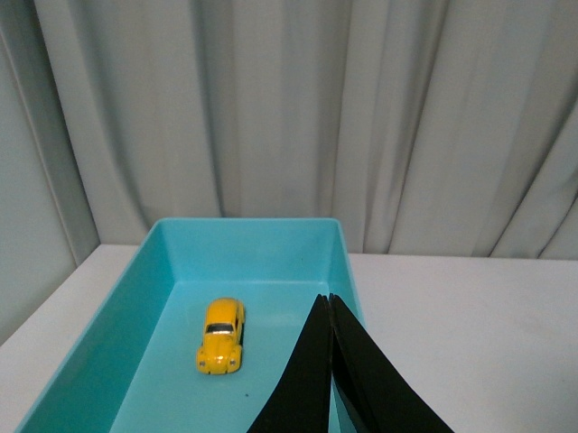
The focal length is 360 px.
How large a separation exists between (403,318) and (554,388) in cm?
16.9

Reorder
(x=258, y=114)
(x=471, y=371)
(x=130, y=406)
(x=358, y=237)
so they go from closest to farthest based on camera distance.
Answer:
(x=130, y=406)
(x=471, y=371)
(x=258, y=114)
(x=358, y=237)

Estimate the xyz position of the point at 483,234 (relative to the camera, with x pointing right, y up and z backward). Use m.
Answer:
(0.308, -0.021, -0.567)

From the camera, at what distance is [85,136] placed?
1.627ft

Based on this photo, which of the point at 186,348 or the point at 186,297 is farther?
the point at 186,297

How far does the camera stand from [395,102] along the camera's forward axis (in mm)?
461

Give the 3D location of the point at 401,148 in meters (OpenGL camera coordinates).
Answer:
(0.157, 0.102, -0.502)

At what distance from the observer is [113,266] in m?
0.56

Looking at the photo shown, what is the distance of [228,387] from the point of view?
371 millimetres

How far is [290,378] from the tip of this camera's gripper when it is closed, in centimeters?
3.6

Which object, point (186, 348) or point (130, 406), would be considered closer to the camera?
point (130, 406)

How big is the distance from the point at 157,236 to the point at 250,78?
0.748 ft

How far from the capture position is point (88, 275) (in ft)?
1.76

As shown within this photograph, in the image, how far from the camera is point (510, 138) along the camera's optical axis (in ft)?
1.53

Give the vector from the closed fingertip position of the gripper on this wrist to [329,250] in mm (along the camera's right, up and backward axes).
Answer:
(46, -18, -393)

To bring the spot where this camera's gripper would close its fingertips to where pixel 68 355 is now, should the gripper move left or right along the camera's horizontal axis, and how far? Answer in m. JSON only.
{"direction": "left", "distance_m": 0.178}

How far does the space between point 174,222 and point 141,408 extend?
8.68 inches

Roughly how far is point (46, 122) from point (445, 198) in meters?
0.56

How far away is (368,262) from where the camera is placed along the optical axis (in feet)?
1.88

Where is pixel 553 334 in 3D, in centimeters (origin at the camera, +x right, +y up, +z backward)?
(33.5, -14.2, -45.2)

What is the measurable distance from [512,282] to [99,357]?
546 millimetres

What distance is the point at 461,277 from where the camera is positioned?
0.54 meters

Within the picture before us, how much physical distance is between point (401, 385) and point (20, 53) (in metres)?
0.55

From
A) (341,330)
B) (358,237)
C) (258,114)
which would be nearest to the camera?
(341,330)

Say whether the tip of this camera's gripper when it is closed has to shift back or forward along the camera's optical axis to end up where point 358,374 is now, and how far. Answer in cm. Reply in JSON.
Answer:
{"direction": "back", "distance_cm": 3.3}

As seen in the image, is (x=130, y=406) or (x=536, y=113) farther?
(x=536, y=113)

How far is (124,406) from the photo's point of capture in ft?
1.15
